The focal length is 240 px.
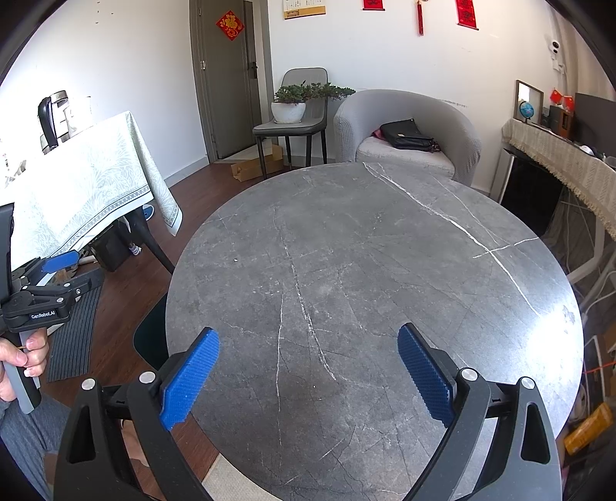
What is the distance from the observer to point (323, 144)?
1.570 meters

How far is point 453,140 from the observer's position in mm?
900

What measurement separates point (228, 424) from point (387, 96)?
1617mm

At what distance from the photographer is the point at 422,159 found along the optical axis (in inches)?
36.43

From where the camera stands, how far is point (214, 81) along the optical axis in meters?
1.755

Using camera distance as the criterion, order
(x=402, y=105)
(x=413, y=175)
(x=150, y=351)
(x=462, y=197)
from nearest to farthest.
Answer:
(x=462, y=197) → (x=413, y=175) → (x=150, y=351) → (x=402, y=105)

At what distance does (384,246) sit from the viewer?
0.227 meters

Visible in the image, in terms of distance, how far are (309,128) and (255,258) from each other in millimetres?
1219

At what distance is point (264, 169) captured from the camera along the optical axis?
4.891ft

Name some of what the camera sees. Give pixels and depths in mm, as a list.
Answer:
- table [148,332]: 457 mm
- grey marble tabletop [366,251]: 222 mm

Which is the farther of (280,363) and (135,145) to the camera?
(135,145)

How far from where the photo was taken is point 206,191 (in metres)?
1.640

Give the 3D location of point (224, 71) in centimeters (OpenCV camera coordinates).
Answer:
(-87.3, -197.3, 178.3)

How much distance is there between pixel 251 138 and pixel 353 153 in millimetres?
2003

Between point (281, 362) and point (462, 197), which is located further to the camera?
point (462, 197)

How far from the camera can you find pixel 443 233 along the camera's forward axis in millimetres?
239

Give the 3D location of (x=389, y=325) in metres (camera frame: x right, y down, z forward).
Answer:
(0.059, 0.047, 0.160)

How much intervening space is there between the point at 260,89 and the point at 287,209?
2.899 meters
